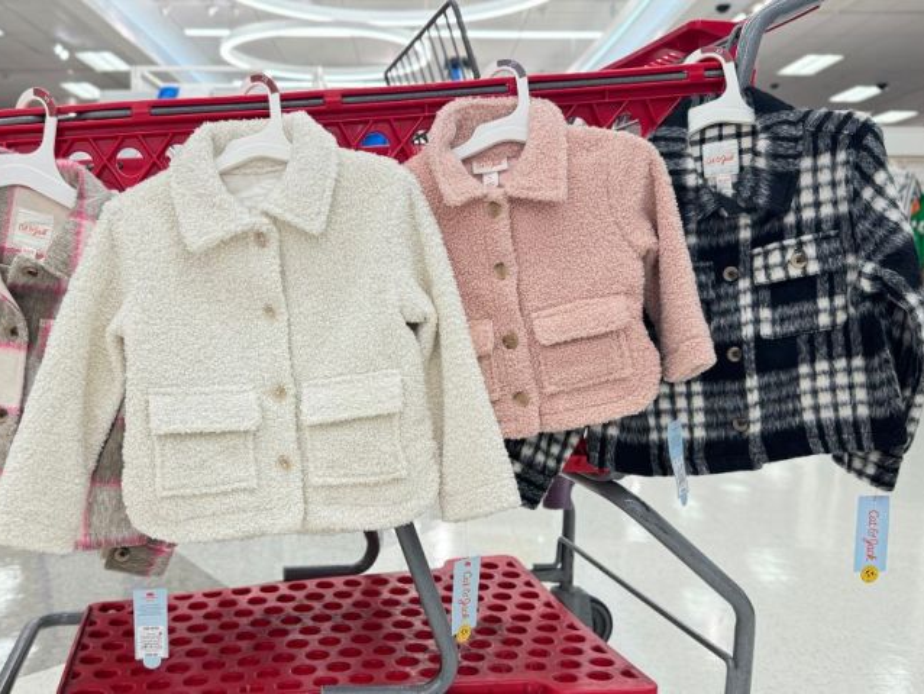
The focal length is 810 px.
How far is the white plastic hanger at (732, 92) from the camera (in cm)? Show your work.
Endpoints: (698, 51), (697, 132)
Physical span ≈ 12.2 cm
Apparent span = √((698 − 697)² + (132 − 51)²) = 81 px
Distance from the camera = focal length × physical span / apparent span = 810 × 12.2 / 81 = 122.0 cm
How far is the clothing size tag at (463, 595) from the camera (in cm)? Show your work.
Endpoints: (467, 557), (463, 644)
Physical span ≈ 13.7 cm
Apparent span = √((467 − 463)² + (644 − 557)²) = 87 px
Distance from the camera = focal length × physical span / apparent span = 810 × 13.7 / 87 = 127.6 cm
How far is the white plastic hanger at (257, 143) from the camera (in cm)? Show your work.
Endpoints: (252, 74), (252, 163)
Physical span ≈ 12.7 cm
Apparent span = 163 − 74 = 89 px
Distance from the camera = focal length × physical span / apparent span = 810 × 12.7 / 89 = 115.6 cm
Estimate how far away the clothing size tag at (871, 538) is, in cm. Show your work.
Endpoints: (874, 494), (868, 583)
Physical span ≈ 13.4 cm
Apparent span = √((874 − 868)² + (583 − 494)²) = 89 px
Distance from the camera = focal length × physical span / apparent span = 810 × 13.4 / 89 = 122.0 cm
